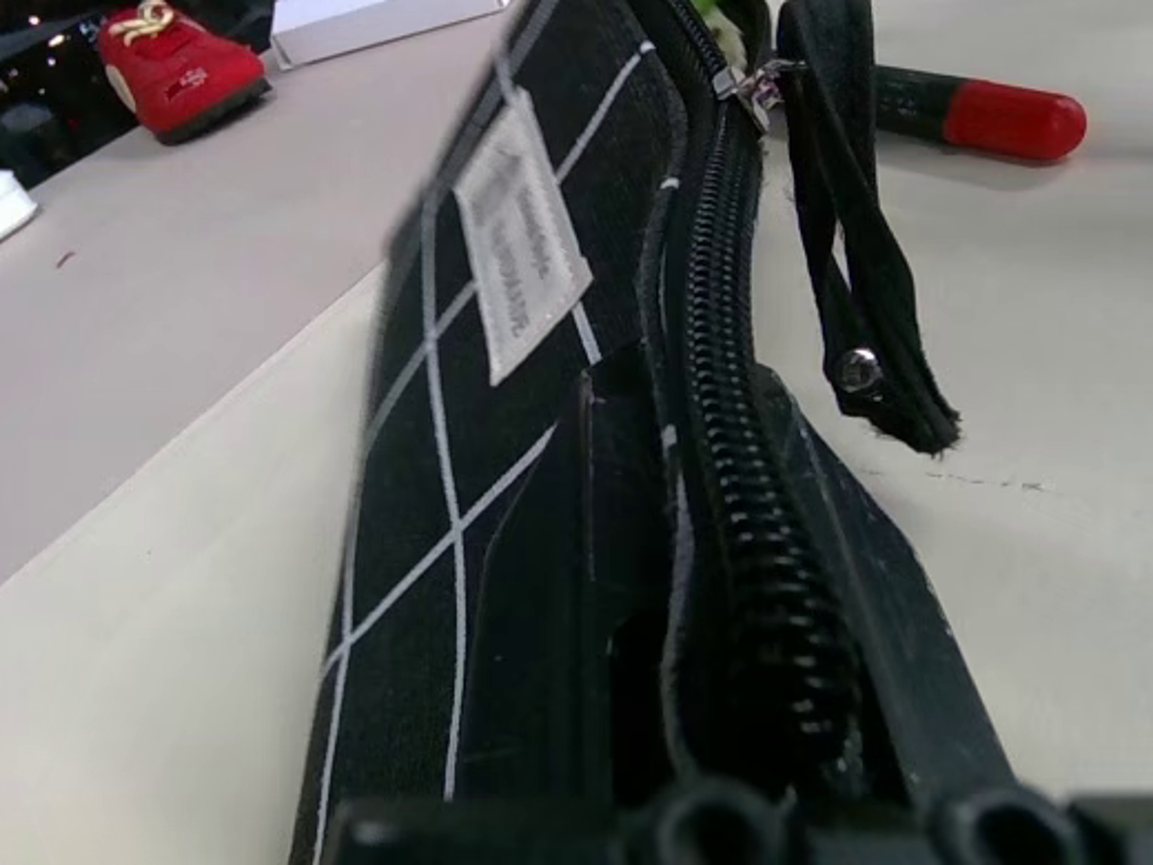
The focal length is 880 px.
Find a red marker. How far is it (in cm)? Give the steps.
Pixel: (985, 120)
Edge pixels: (972, 151), (984, 81)
Size in the image = √((984 − 972)² + (151 − 81)²) = 71 px
Physical size ≈ 1.9 cm
Depth = focal length × physical size / size in the image = 880 × 1.9 / 71 = 23.5 cm
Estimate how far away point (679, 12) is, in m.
0.13
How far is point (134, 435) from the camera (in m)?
0.27
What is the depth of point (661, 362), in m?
0.08
